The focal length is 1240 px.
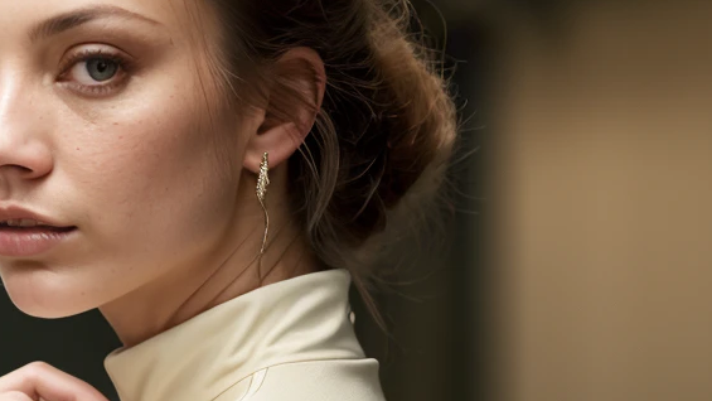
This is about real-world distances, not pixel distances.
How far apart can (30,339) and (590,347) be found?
2.21m

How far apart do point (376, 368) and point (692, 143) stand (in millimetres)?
3122

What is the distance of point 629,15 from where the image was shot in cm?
407

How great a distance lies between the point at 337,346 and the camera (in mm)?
969

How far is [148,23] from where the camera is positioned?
0.90m

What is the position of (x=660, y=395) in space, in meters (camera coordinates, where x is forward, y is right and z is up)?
(3.98, 0.96, -0.61)

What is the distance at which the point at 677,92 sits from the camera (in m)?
3.97

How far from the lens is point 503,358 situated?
164 inches

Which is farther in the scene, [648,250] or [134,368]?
[648,250]

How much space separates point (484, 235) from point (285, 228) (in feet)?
10.4

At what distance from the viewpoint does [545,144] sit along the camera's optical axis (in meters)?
4.22

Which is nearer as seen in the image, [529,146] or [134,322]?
[134,322]

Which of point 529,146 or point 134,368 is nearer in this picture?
point 134,368

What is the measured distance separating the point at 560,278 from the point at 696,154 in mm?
617

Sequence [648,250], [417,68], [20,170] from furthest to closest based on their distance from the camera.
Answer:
[648,250]
[417,68]
[20,170]

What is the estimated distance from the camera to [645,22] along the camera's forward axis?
403cm

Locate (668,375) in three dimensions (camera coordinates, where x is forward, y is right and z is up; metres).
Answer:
(3.94, 0.97, -0.54)

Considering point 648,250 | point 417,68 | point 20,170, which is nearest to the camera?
point 20,170

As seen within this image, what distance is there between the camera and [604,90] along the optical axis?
163 inches

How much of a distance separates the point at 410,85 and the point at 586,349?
3090 millimetres

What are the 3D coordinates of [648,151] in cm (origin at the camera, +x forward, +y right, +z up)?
(403, 94, 16)

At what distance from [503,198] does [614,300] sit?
490 mm

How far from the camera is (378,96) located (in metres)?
1.12
